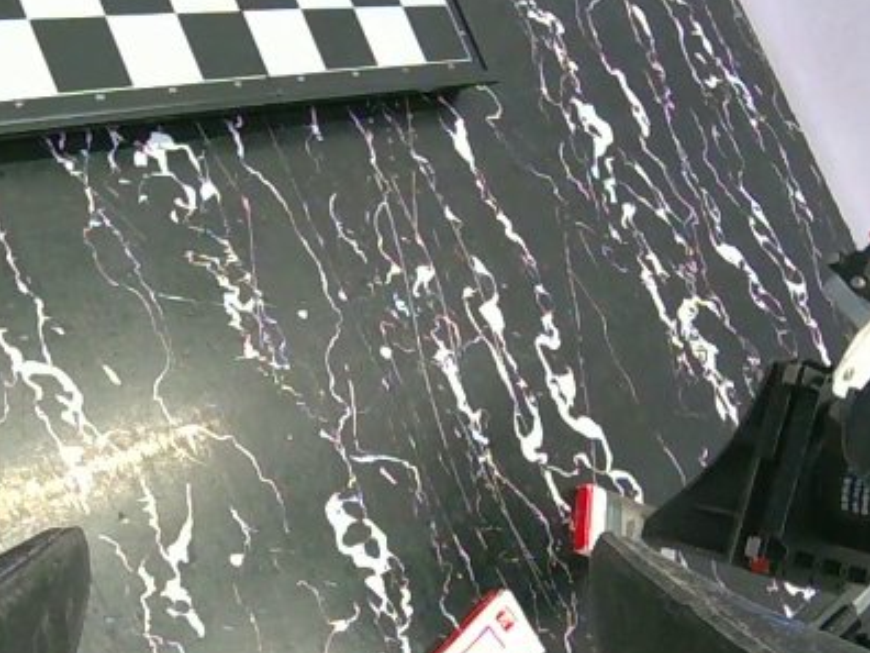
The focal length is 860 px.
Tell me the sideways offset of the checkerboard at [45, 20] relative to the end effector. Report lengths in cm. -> Left by 13.0 cm
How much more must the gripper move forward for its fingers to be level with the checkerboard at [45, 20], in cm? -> About 29.5 cm
